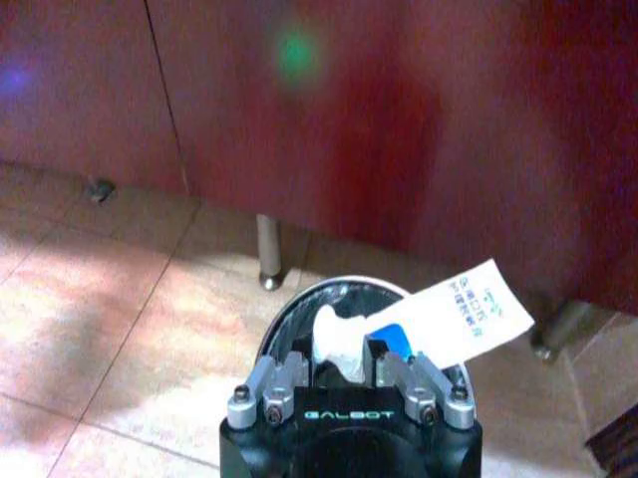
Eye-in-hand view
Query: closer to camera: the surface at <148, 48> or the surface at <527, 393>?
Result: surface at <148, 48>
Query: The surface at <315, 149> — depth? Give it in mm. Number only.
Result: 482
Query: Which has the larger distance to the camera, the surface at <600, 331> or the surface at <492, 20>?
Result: surface at <600, 331>
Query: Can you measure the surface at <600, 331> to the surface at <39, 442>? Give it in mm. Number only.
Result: 1016
